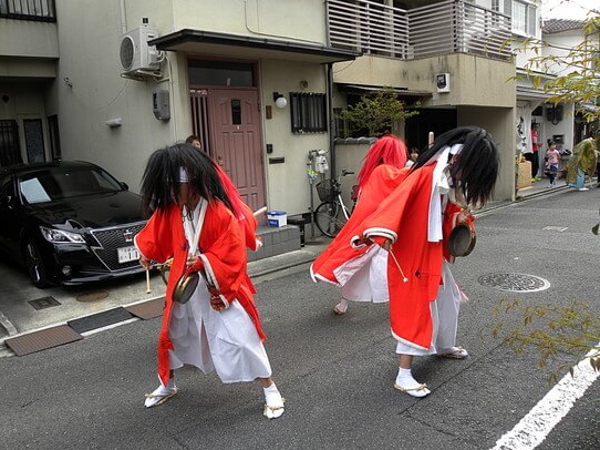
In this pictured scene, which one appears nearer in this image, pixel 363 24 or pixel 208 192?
pixel 208 192

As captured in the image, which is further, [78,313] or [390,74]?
[390,74]

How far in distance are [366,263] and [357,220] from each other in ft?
1.63

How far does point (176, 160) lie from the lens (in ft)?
10.9

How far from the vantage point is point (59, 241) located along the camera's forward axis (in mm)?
6640

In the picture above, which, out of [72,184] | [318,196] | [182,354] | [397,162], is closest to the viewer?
[182,354]

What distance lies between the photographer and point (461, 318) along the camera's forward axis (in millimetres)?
5412

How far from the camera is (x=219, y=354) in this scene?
3450 mm

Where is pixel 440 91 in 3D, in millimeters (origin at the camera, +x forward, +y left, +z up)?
(12836, -3354, 3196)

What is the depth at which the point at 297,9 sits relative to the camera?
31.7 ft

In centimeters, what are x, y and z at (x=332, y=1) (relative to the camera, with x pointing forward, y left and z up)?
(1087, -66, 454)

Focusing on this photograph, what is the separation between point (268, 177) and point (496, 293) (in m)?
4.75

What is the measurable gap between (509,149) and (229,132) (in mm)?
9355

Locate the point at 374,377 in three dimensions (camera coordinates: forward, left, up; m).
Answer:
(4.15, -0.59, -1.20)

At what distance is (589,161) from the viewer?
98.4 inches

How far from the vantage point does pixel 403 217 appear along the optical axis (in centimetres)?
383

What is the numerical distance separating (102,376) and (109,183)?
4.87 m

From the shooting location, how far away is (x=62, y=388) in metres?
4.23

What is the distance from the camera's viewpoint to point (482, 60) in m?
13.4

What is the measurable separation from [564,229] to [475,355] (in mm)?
6994

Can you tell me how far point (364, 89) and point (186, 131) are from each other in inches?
192

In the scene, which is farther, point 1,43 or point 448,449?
point 1,43

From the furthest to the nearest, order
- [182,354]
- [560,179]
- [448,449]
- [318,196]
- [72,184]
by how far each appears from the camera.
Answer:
[560,179]
[318,196]
[72,184]
[182,354]
[448,449]
